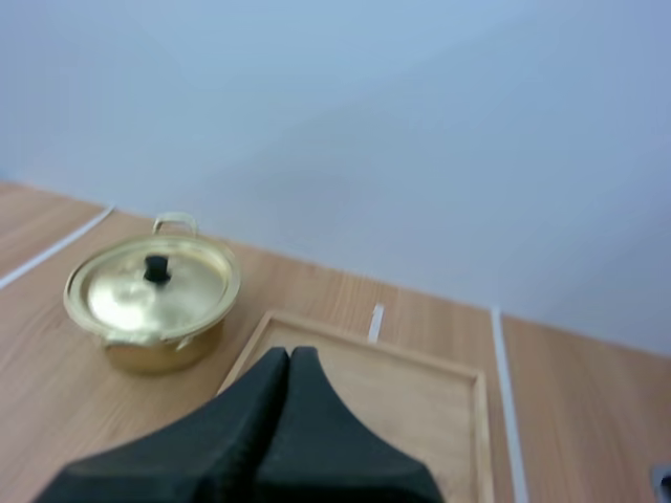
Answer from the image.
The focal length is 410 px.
How far back from the lens is the spot at pixel (296, 132)?
=> About 456 mm.
Would you say the spot at pixel (57, 171) is behind the spot at pixel (90, 242), depth-wise, from the camera's view? Return a boolean.
=> True
What depth would a depth sensor at the camera report for the spot at pixel (587, 375)?
=> About 401 mm.
Please report the distance between the lens and the spot at pixel (589, 58).
=> About 371 mm.
